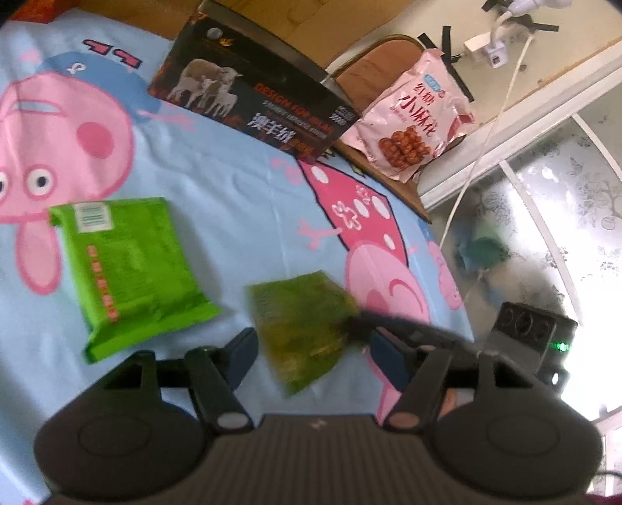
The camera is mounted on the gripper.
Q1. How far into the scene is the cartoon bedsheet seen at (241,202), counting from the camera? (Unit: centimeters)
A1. 20.1 centimeters or so.

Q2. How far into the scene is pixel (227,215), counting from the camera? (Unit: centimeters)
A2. 18.4 centimeters or so.

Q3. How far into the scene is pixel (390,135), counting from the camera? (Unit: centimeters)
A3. 43.6 centimeters or so.

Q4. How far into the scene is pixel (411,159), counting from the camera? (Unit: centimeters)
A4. 48.6 centimeters or so.

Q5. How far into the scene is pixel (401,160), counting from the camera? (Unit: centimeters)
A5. 48.3 centimeters or so.

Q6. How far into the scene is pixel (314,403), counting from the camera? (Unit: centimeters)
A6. 16.4 centimeters or so.

